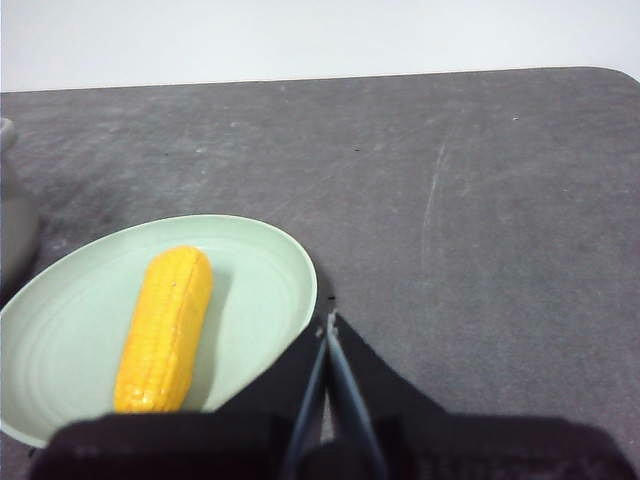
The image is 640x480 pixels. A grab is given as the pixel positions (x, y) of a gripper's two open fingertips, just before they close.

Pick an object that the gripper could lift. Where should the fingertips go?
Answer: [[106, 347], [239, 337]]

